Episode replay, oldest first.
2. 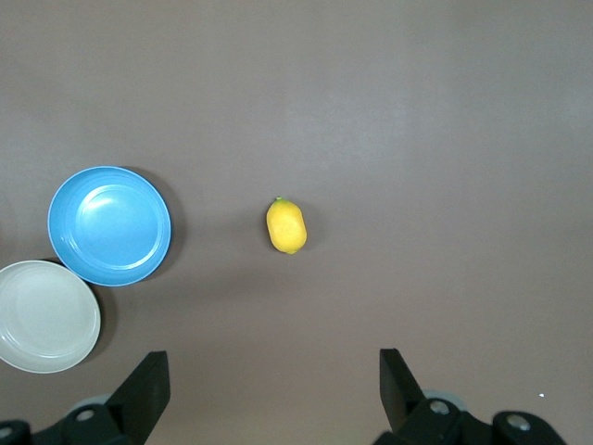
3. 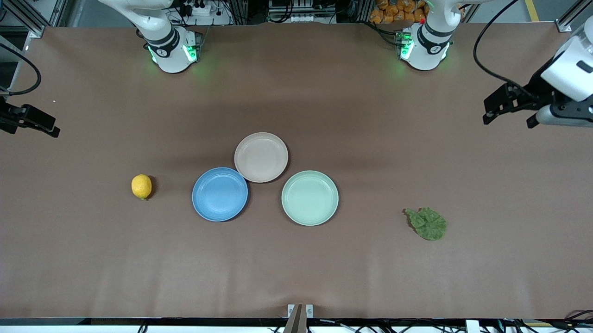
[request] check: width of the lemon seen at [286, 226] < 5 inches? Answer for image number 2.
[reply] Yes
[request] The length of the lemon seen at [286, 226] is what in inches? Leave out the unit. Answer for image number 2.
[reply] 3.6
